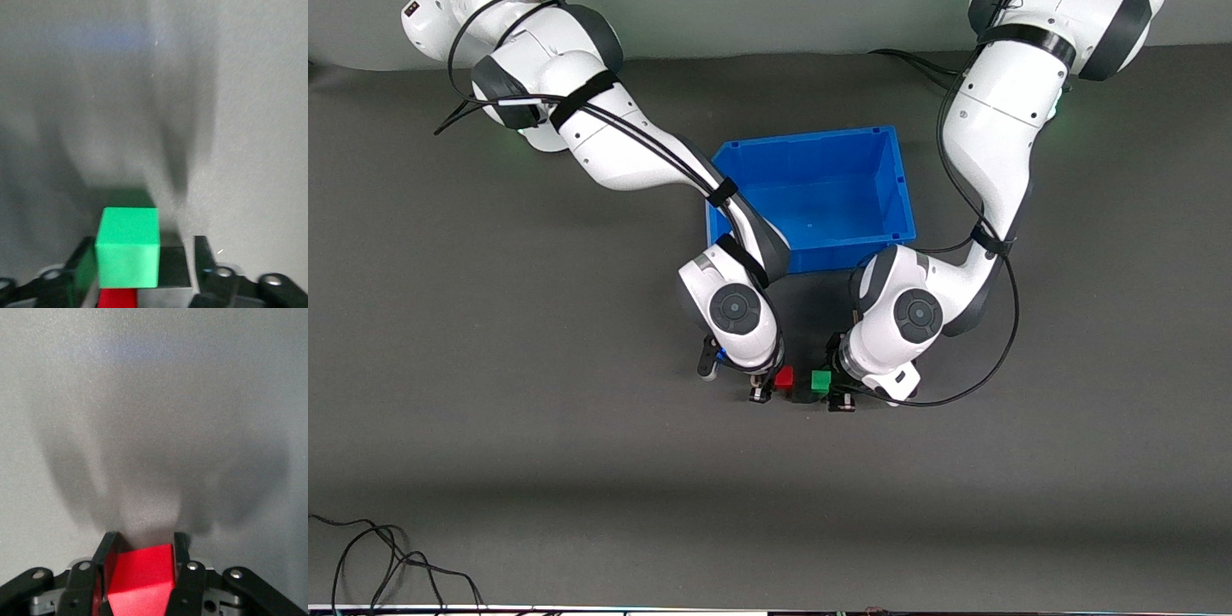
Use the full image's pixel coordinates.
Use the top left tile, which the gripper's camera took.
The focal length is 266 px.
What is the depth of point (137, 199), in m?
0.17
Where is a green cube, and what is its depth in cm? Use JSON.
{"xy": [128, 246], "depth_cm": 13.0}
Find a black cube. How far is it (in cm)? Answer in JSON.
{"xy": [170, 267], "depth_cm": 15.7}
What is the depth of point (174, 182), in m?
0.17
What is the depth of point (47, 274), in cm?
11.3
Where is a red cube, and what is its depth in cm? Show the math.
Location: (118, 306)
Opposite edges: (96, 305), (137, 305)
Apparent size = 137 - 96 = 41 px
Real size: about 2.3 cm
Depth = focal length * real size / apparent size = 266 * 2.3 / 41 = 14.9 cm
